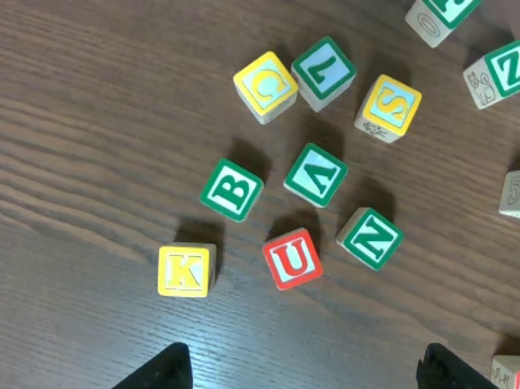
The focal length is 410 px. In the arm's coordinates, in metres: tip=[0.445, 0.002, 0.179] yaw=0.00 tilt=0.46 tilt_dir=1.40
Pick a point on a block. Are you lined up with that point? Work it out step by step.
Block: at (265, 82)
Spot straight below the gripper: (279, 277)
Offset right in the picture ≈ -0.010 m
Offset up in the picture ≈ 0.118 m
Picture right, in the arm's axes = (cos(yaw), sin(yaw)) = (cos(0.00), sin(0.00)) = (1.000, 0.000)
Picture up, in the arm's axes = (-sin(yaw), cos(yaw)) = (0.000, 1.000)
Move = offset right × picture right + offset up × picture up = -0.010 × (1.000, 0.000) + 0.118 × (0.000, 1.000) = (-0.010, 0.118) m
Target = tip + move = (0.445, 0.002) + (-0.010, 0.118) = (0.435, 0.120) m
Length of the move = √((-0.010)² + 0.118²) = 0.118 m
Lined up (within 0.02 m)? 0.118 ≥ 0.02, so no
